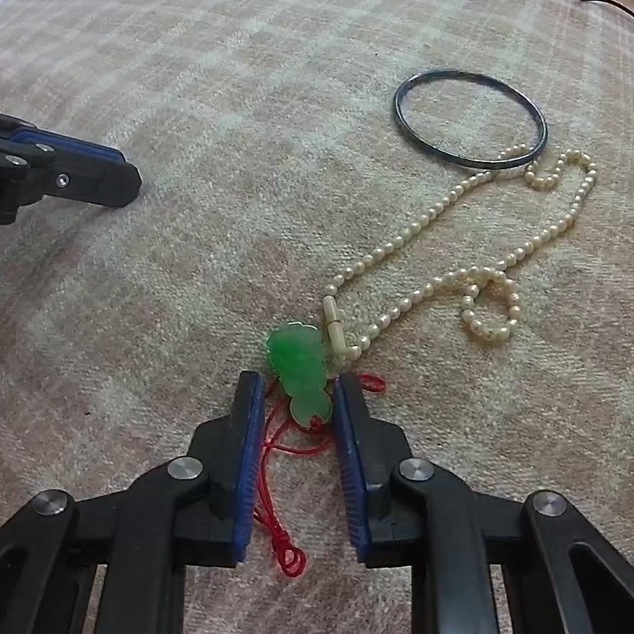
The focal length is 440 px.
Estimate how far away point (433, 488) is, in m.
0.073
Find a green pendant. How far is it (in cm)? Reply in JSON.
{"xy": [293, 347], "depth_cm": 12.6}
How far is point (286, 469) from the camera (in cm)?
11.2
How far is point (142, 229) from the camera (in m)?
0.160
